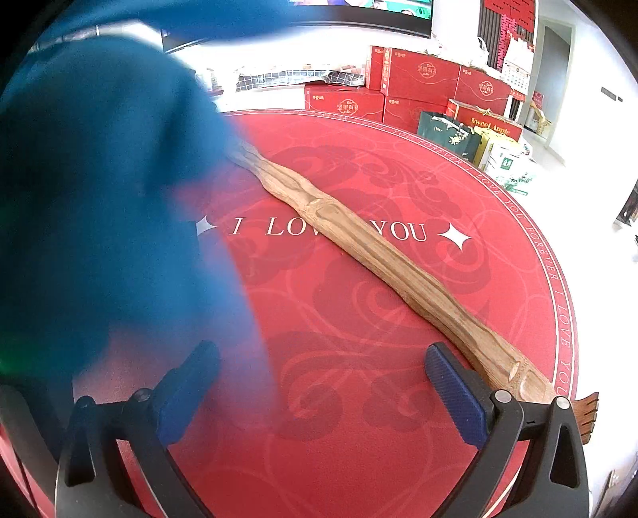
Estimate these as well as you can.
For this image, determine the depth of the spot at (x=453, y=454). ~3.0 inches
How far off is the spot at (x=505, y=213) from whoever took this picture? ~7.1 inches
how far away is the spot at (x=404, y=461) from the camera in this shot ~3.1 inches
